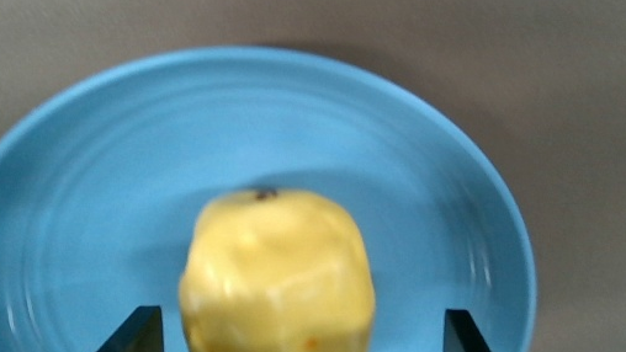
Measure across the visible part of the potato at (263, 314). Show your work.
Physical span ≈ 5.7 cm
Opposite edges: (181, 314), (373, 314)
Apparent span = 373 - 181 = 192 px
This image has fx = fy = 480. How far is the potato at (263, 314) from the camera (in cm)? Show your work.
Depth = focal length · physical span / apparent span = 480 · 5.7 / 192 = 14.2 cm
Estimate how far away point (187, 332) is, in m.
0.138
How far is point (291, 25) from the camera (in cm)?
15.8
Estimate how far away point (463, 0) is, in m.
0.160
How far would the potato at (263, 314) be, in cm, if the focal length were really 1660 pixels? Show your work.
Depth = focal length · physical span / apparent span = 1660 · 5.7 / 192 = 49.3 cm
